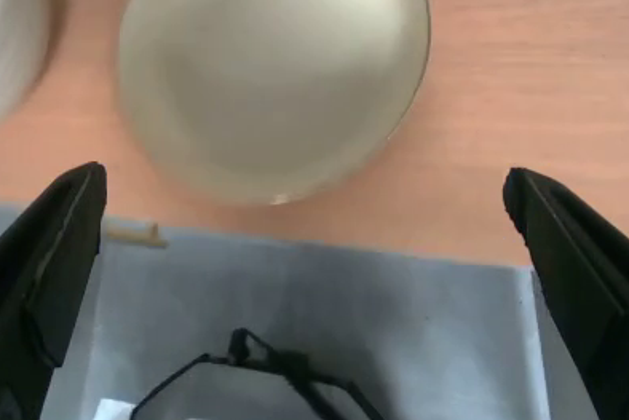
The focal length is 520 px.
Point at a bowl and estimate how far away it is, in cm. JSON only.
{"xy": [275, 51], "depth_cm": 26.6}
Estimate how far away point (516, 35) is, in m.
0.242
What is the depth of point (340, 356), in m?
0.962
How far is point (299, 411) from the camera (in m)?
0.752
